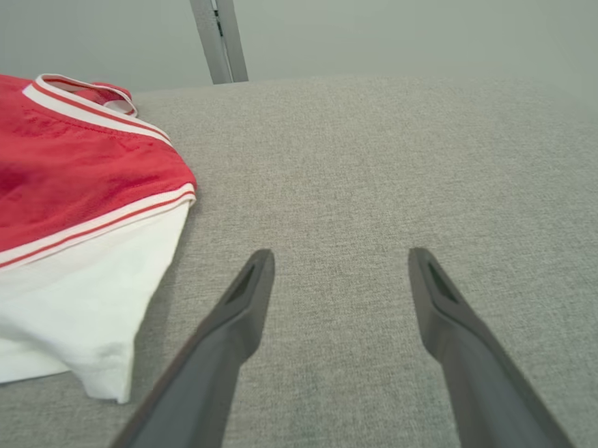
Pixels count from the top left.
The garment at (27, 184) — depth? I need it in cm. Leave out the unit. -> 22.3
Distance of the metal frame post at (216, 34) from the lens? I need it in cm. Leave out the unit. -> 66.1
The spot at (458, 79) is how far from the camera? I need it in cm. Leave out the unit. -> 36.5
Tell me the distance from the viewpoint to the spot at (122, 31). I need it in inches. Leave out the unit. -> 25.4
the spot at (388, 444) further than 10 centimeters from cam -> yes
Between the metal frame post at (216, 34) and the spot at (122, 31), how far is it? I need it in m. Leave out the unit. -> 0.171
